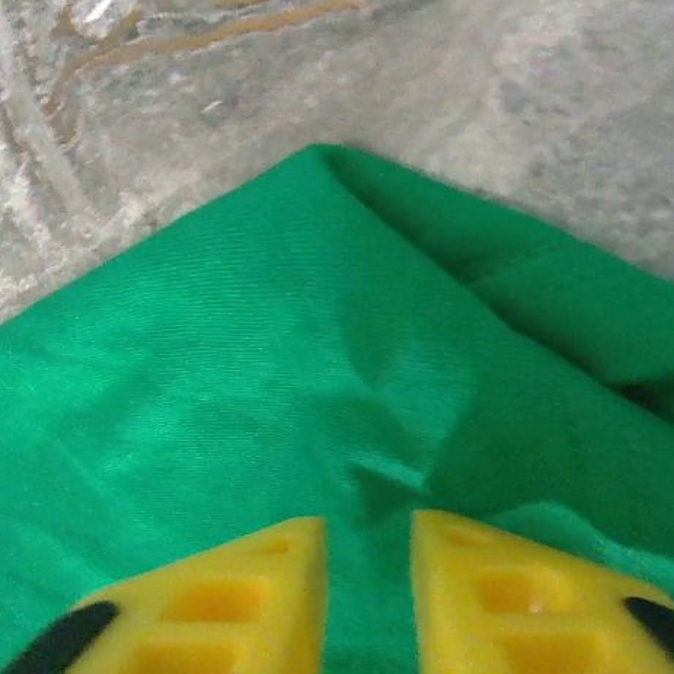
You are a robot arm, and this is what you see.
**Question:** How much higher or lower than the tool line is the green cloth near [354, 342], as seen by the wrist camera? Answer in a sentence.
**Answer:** You need 3.1 centimetres up.

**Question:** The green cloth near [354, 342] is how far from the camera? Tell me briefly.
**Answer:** Approximately 9.1 centimetres.

